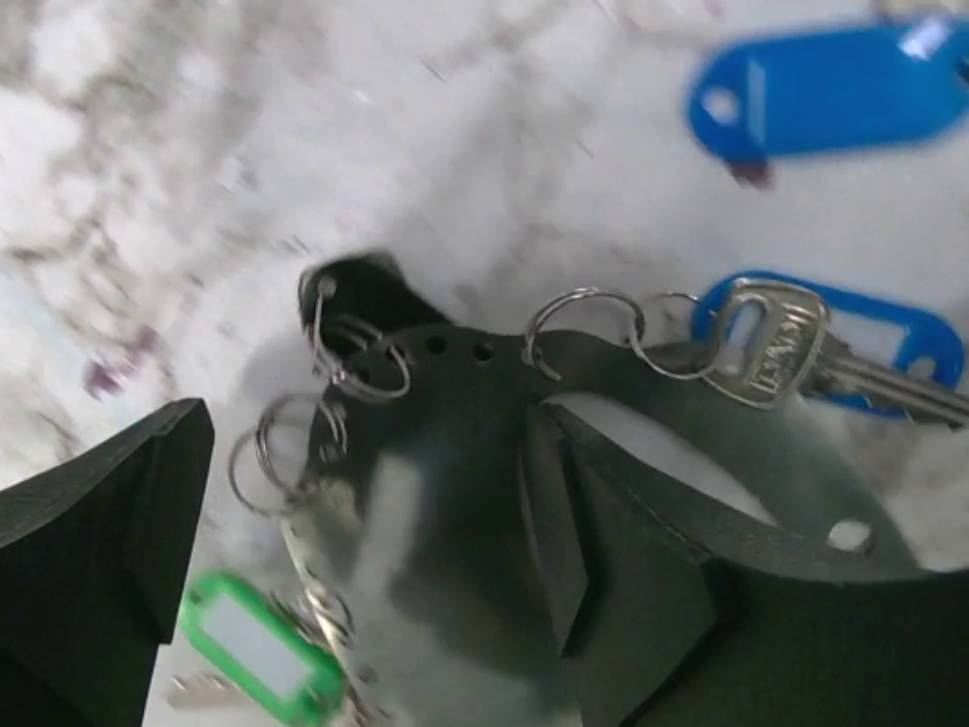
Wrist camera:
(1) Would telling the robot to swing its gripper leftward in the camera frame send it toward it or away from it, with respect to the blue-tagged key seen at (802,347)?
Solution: away from it
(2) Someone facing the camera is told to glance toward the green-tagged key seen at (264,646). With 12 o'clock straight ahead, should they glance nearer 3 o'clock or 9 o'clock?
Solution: 3 o'clock
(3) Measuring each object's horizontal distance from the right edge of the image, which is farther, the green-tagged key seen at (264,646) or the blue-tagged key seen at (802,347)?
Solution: the green-tagged key
